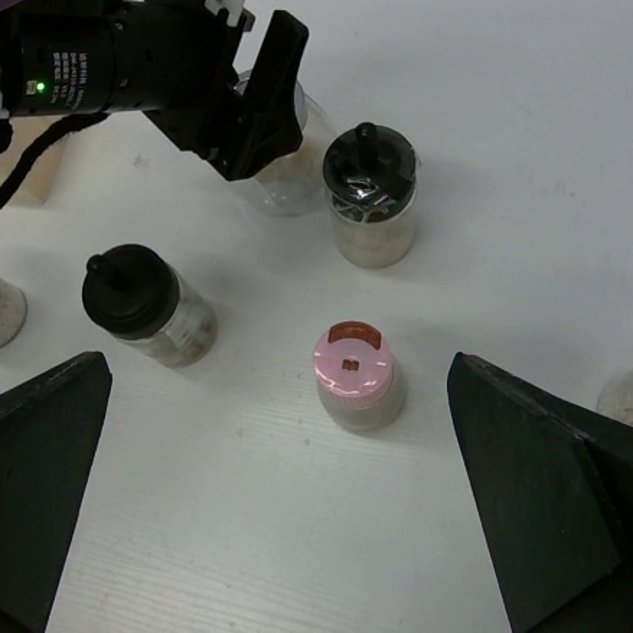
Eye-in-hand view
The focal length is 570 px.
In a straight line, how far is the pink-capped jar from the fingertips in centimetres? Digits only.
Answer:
18.7
